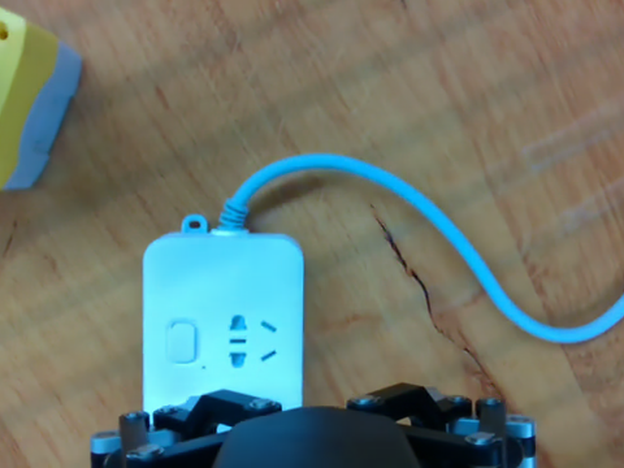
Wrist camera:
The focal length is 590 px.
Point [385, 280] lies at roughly 30.5 cm from the camera.
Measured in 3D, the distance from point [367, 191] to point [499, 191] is 6.9 cm.
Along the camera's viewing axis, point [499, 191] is 30.5 cm out.
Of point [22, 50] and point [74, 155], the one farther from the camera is point [74, 155].
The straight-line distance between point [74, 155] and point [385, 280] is 16.8 cm.
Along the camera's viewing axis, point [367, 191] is 30.1 cm out.
